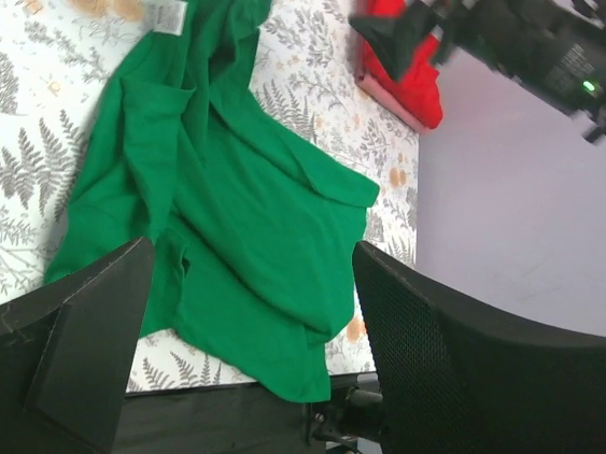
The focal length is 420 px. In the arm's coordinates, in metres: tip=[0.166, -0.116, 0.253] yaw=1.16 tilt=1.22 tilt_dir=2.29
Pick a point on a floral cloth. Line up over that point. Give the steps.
Floral cloth: at (28, 20)
Where the gripper would land: (5, 253)
Gap right in the picture ≈ 0.002 m
Gap up in the picture ≈ 0.182 m
Picture right, in the arm's axes = (cos(yaw), sin(yaw)) = (cos(1.16), sin(1.16)) = (0.399, 0.917)
Picture up, in the arm's axes = (-sin(yaw), cos(yaw)) = (-0.917, 0.399)
Move = gap right × picture right + gap up × picture up = 0.002 × (0.399, 0.917) + 0.182 × (-0.917, 0.399) = (-0.166, 0.074) m
New position = tip + move = (0.166, -0.116) + (-0.166, 0.074) = (0.000, -0.042) m
Length of the move = √((-0.166)² + 0.074²) = 0.182 m
Lined up before moving (within 0.02 m)? 0.182 ≥ 0.02, so no
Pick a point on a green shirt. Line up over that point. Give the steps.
Green shirt: at (253, 217)
Where the gripper would land: (5, 253)
Gap right in the picture ≈ 0.261 m
Gap up in the picture ≈ 0.045 m
Picture right, in the arm's axes = (cos(yaw), sin(yaw)) = (cos(1.16), sin(1.16)) = (0.399, 0.917)
Picture up, in the arm's axes = (-sin(yaw), cos(yaw)) = (-0.917, 0.399)
Move = gap right × picture right + gap up × picture up = 0.261 × (0.399, 0.917) + 0.045 × (-0.917, 0.399) = (0.063, 0.257) m
New position = tip + move = (0.166, -0.116) + (0.063, 0.257) = (0.229, 0.141) m
Length of the move = √(0.063² + 0.257²) = 0.265 m
Lined up before moving (within 0.02 m)? 0.265 ≥ 0.02, so no
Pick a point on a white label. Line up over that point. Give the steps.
White label: at (169, 12)
Where the gripper would land: (5, 253)
Gap right in the picture ≈ 0.123 m
Gap up in the picture ≈ 0.238 m
Picture right, in the arm's axes = (cos(yaw), sin(yaw)) = (cos(1.16), sin(1.16)) = (0.399, 0.917)
Picture up, in the arm's axes = (-sin(yaw), cos(yaw)) = (-0.917, 0.399)
Move = gap right × picture right + gap up × picture up = 0.123 × (0.399, 0.917) + 0.238 × (-0.917, 0.399) = (-0.169, 0.208) m
New position = tip + move = (0.166, -0.116) + (-0.169, 0.208) = (-0.003, 0.092) m
Length of the move = √((-0.169)² + 0.208²) = 0.268 m
Lined up before moving (within 0.02 m)? 0.268 ≥ 0.02, so no
